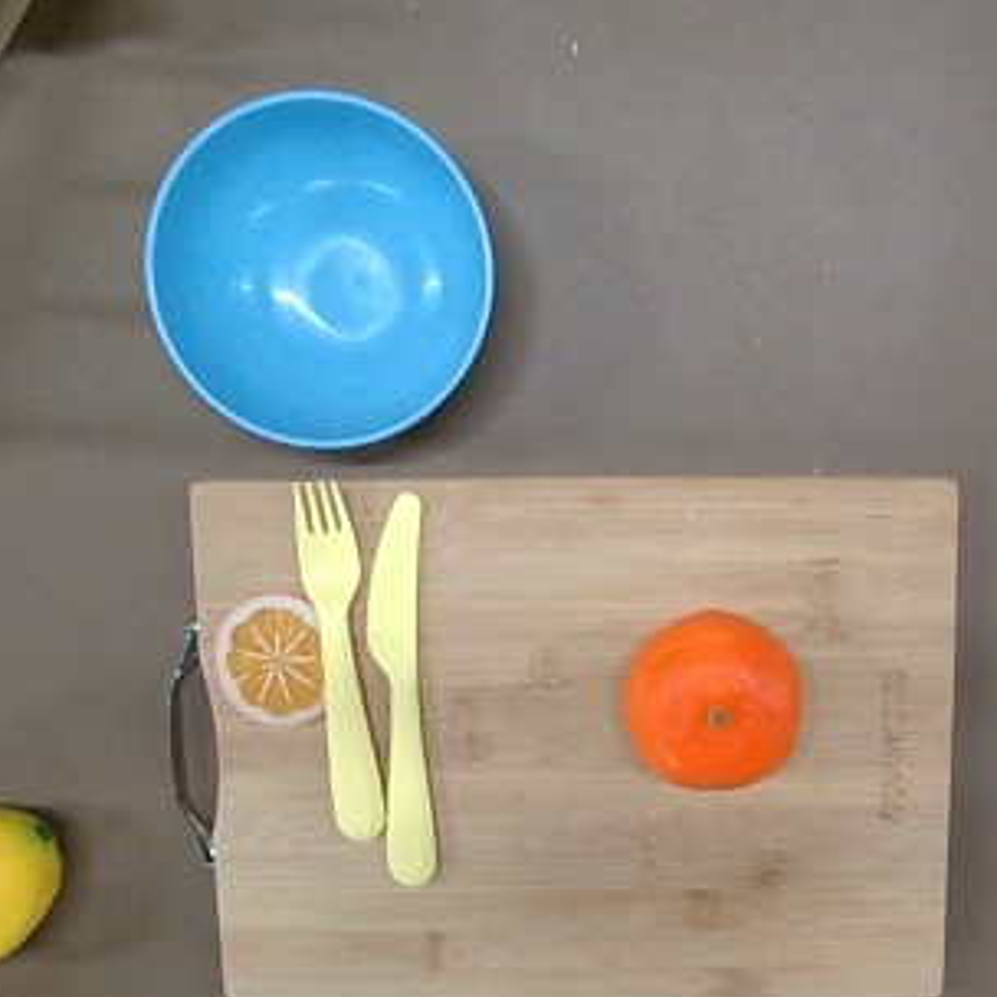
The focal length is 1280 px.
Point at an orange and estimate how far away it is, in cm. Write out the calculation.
Location: (716, 696)
Opposite edges: (624, 700), (801, 700)
Apparent span = 801 − 624 = 177 px
Physical span ≈ 7.0 cm
Depth = focal length × physical span ÷ apparent span = 1280 × 7.0 ÷ 177 = 50.6 cm
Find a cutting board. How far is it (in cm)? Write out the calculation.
Location: (591, 880)
Opposite edges: (218, 741), (949, 741)
Apparent span = 949 − 218 = 731 px
Physical span ≈ 32.1 cm
Depth = focal length × physical span ÷ apparent span = 1280 × 32.1 ÷ 731 = 56.2 cm
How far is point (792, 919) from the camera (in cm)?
57.2
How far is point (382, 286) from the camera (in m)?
0.527
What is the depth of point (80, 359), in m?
0.543
